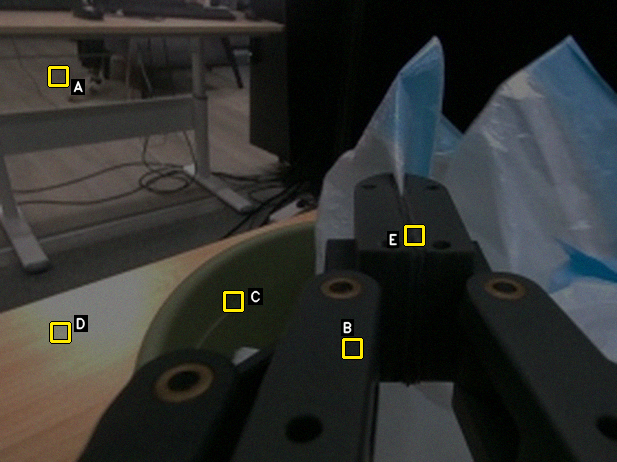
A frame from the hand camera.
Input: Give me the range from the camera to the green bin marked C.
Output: 25.3 cm.
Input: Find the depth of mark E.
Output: 9.3 cm.
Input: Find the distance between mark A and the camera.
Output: 342.9 cm.
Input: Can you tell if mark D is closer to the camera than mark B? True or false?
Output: False.
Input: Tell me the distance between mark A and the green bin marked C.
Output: 372.5 cm.
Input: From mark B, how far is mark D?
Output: 48.7 cm.
